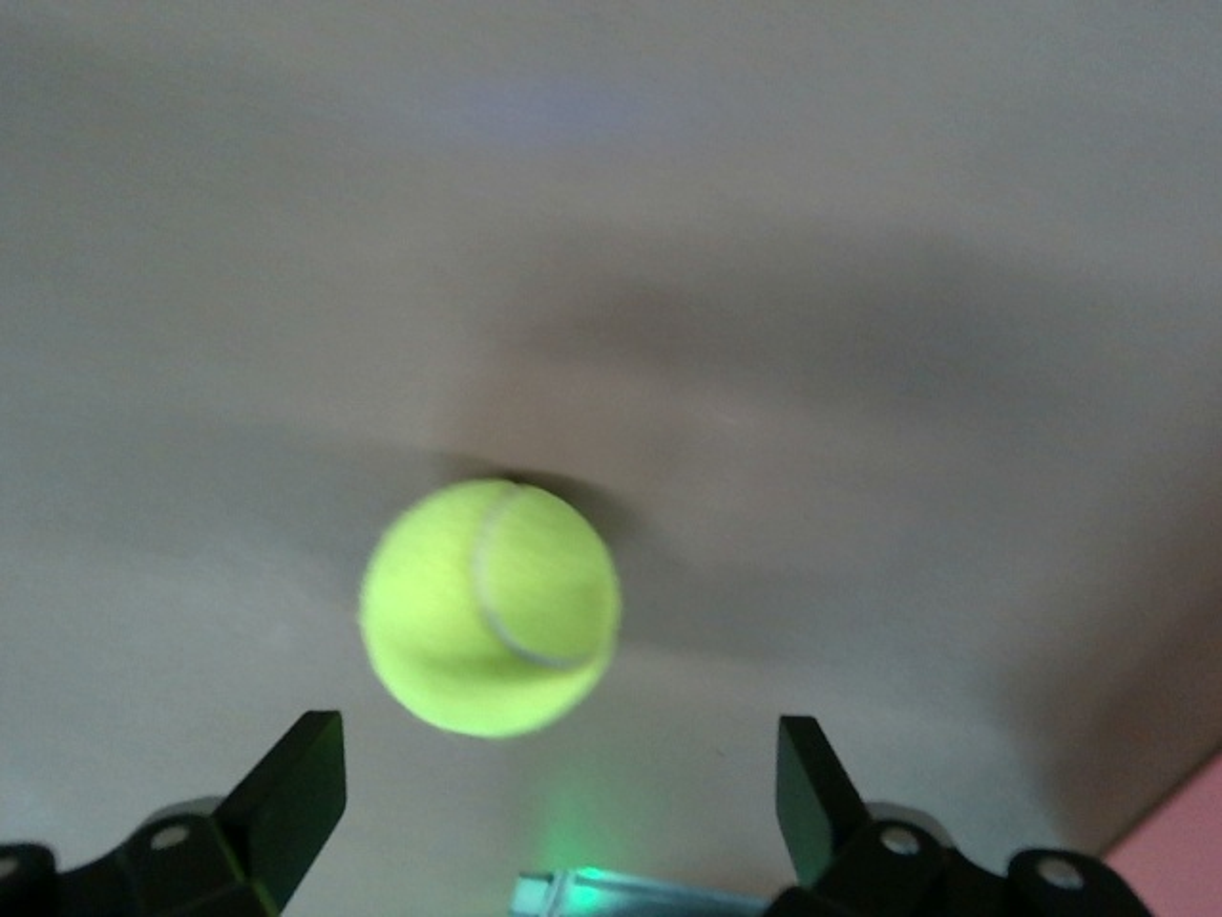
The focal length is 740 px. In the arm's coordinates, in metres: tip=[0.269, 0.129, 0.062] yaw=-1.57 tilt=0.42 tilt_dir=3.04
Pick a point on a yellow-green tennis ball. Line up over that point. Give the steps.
Yellow-green tennis ball: pixel (489, 593)
Spot straight below the gripper: (576, 639)
Gap right in the picture ≈ -0.020 m
Gap up in the picture ≈ 0.015 m
Picture right, in the arm's axes = (cos(yaw), sin(yaw)) = (cos(-1.57), sin(-1.57)) = (0.001, -1.000)
Picture up, in the arm's axes = (-sin(yaw), cos(yaw)) = (1.000, 0.001)
Move = gap right × picture right + gap up × picture up = -0.020 × (0.001, -1.000) + 0.015 × (1.000, 0.001) = (0.015, 0.020) m
New position = tip + move = (0.269, 0.129) + (0.015, 0.020) = (0.284, 0.149) m
Distance to move = √(0.015² + 0.020²) = 0.025 m
Lined up before moving (within 0.02 m)? 0.025 ≥ 0.02, so no
